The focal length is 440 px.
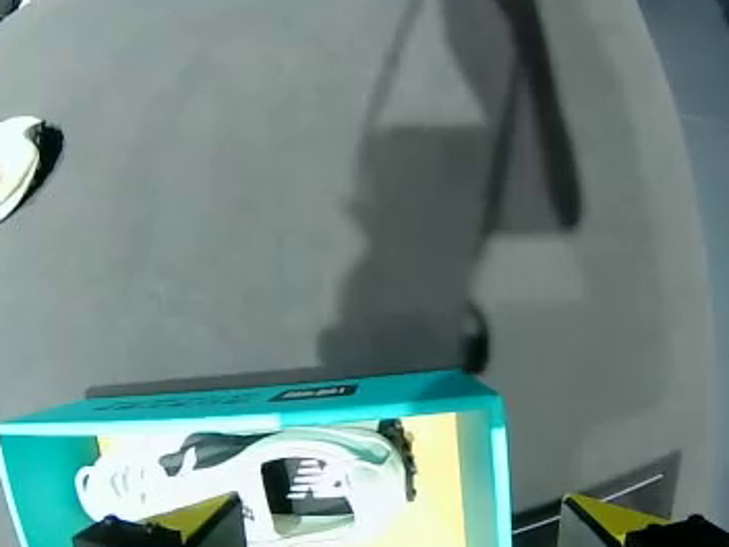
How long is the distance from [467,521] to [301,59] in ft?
1.47

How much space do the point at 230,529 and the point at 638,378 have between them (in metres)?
0.38

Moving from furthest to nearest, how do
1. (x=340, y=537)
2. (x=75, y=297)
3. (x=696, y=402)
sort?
(x=75, y=297)
(x=696, y=402)
(x=340, y=537)

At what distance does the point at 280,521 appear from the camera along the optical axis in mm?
283

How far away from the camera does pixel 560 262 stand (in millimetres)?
355

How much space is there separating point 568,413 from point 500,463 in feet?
0.55

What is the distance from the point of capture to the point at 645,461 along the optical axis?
0.33 m

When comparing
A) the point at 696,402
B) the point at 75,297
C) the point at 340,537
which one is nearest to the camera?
the point at 340,537

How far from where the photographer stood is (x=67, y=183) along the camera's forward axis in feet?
1.31

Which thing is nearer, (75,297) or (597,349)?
(597,349)

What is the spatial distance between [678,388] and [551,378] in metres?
0.14

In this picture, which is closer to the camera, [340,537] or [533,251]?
[340,537]

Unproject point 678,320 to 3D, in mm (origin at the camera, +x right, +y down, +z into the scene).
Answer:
(299, 34, 342)

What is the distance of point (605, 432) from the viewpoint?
335mm

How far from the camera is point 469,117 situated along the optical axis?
1.228 feet

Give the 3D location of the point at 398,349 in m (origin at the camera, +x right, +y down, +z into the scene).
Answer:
(0.028, 0.062, 0.355)

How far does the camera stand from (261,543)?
24.7cm

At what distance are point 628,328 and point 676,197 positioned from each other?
5.88 inches

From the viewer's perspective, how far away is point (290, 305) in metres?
0.36

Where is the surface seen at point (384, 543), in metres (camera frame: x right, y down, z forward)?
(0.012, 0.235, 0.333)

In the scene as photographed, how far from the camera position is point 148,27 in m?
0.41

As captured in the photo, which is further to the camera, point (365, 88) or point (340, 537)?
point (365, 88)

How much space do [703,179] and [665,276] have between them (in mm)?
129
